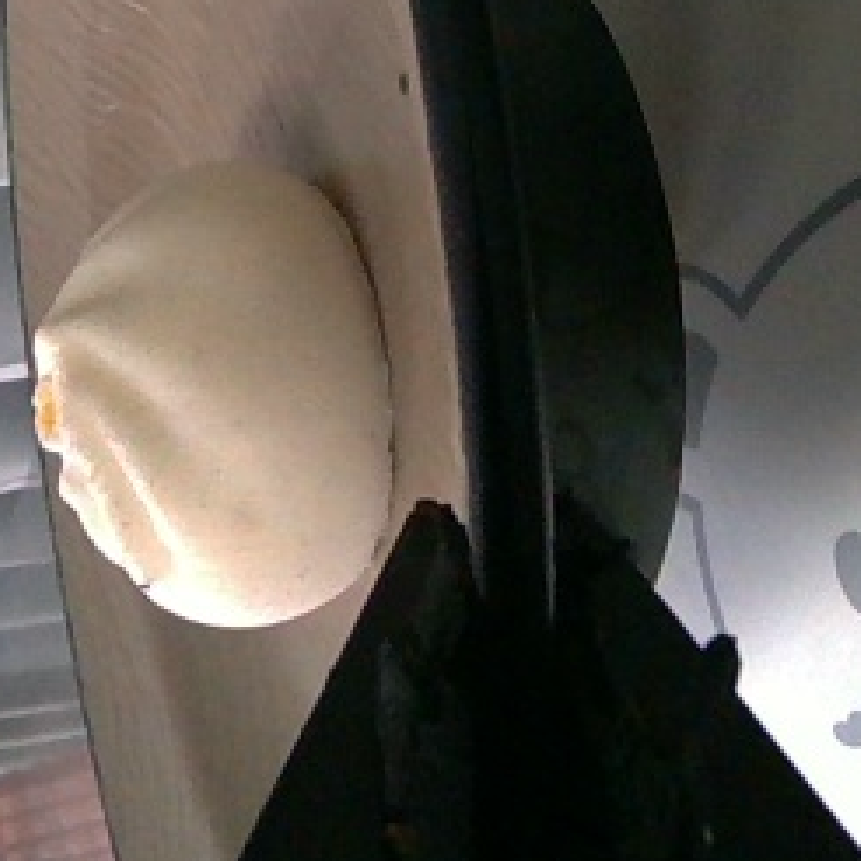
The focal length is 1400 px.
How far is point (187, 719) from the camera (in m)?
0.222
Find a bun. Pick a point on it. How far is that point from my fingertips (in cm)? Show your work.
Where the fingertips would meet: pixel (456, 543), depth: about 10.0 cm
Bun: pixel (225, 390), depth: about 15.6 cm
Ahead = object depth - fingertip depth = 15.6 - 10.0 = 5.6 cm
Right of the fingertips: about -2.1 cm
Down from the fingertips: about -0.5 cm
Distance = sqrt(ahead^2 + right^2 + down^2) = sqrt(5.6^2 + (-2.1)^2 + (-0.5)^2) = 6.0 cm
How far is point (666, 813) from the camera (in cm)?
6.8
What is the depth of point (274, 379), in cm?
15.7
